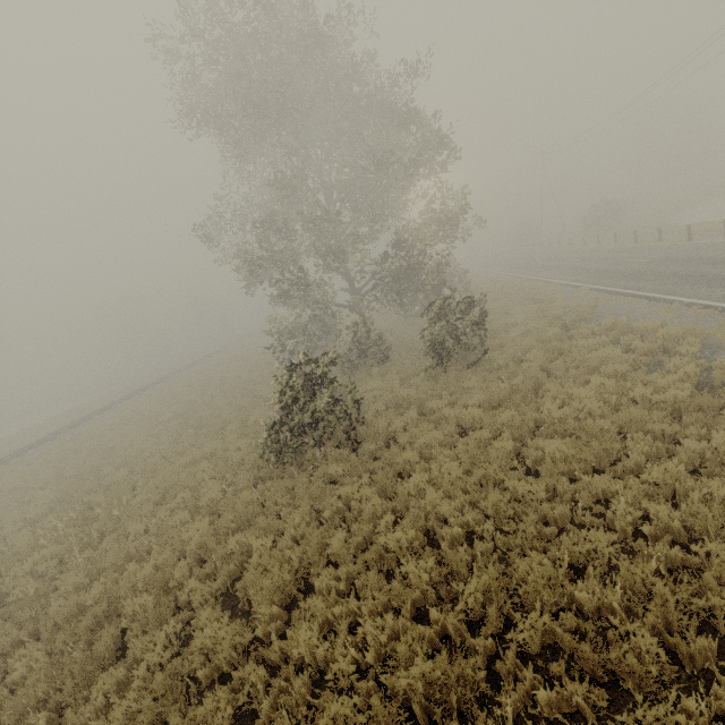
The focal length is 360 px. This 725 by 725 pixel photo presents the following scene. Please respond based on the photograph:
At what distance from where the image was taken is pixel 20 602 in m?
8.18

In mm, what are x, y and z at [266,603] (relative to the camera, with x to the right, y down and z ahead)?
(-1658, 4169, 6277)

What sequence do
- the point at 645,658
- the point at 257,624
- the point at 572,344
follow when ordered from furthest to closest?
the point at 572,344 > the point at 257,624 > the point at 645,658

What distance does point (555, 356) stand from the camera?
12.5 meters

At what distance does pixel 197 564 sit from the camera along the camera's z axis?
26.7ft

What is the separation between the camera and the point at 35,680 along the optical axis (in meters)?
6.32

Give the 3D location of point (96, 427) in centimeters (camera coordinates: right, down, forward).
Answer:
(-1967, 482, 2684)

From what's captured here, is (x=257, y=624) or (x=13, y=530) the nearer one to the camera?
(x=257, y=624)

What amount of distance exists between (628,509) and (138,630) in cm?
873

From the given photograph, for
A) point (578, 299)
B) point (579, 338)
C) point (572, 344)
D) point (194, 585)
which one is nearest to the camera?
point (194, 585)

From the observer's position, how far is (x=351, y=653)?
4.91 m

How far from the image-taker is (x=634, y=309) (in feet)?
46.7

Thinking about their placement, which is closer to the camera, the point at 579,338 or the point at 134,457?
the point at 579,338

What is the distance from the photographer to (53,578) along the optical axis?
31.5ft

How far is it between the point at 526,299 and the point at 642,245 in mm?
10930

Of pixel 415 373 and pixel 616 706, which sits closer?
pixel 616 706

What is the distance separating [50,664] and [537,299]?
74.2 feet

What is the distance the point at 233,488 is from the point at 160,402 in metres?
20.3

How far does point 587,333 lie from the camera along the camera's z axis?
13133 millimetres

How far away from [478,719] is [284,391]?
7.27 m

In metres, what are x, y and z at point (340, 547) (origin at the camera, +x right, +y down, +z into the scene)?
(-0.42, 3.49, 6.84)
